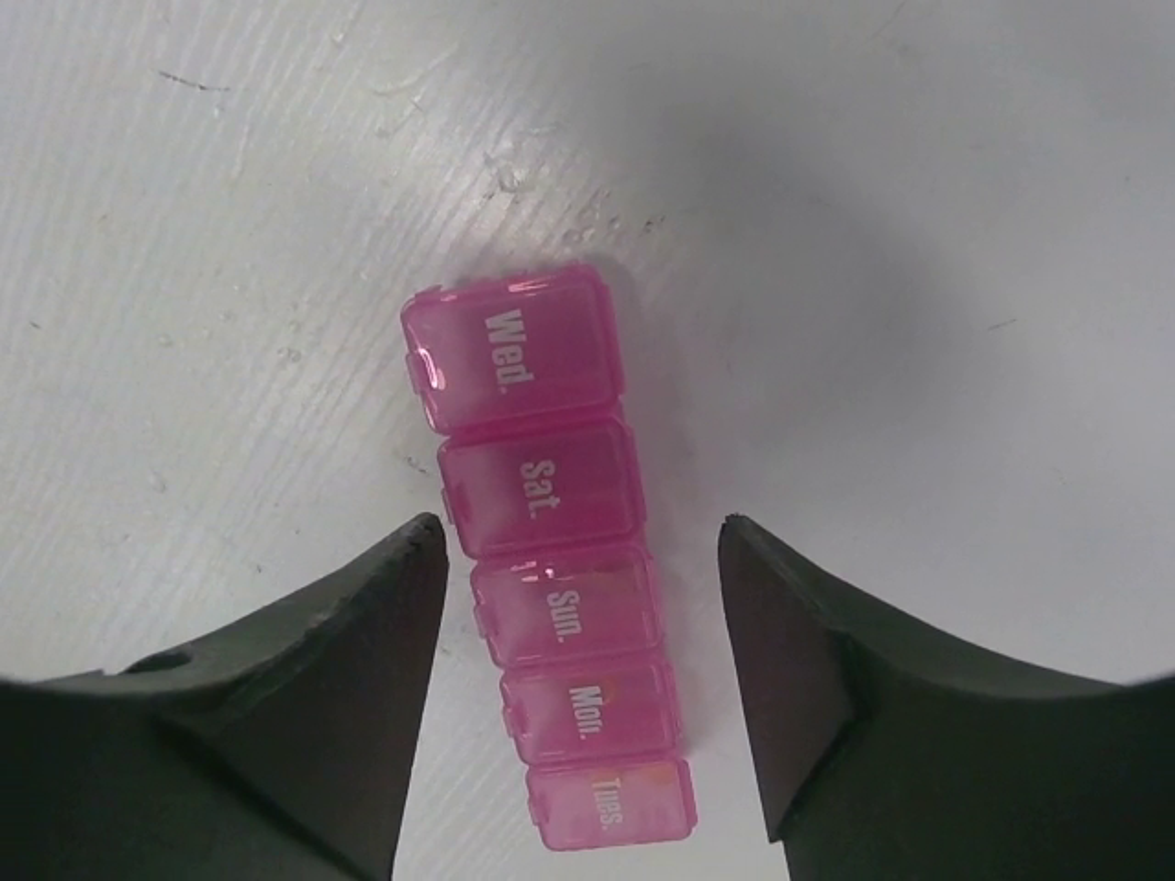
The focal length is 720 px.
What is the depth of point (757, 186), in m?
0.144
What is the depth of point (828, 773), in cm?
8.6
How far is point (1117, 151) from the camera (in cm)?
14.0
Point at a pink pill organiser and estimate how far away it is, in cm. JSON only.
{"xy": [516, 375], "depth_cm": 13.6}
